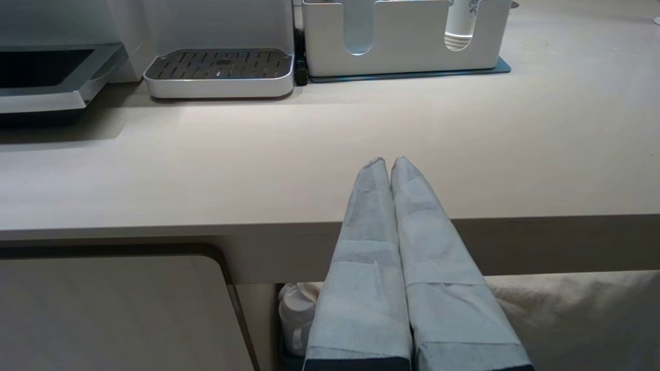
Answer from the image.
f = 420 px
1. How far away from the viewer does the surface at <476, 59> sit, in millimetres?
Close to 599 mm.
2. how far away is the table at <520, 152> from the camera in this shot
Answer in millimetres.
Somewhere near 465 mm.
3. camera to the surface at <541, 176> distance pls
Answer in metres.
Estimated at 0.433 m.
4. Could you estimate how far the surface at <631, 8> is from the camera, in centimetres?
Estimated at 81.9 cm.
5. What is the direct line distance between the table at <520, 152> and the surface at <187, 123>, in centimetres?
approx 39.3 cm
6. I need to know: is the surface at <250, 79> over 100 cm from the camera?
No.
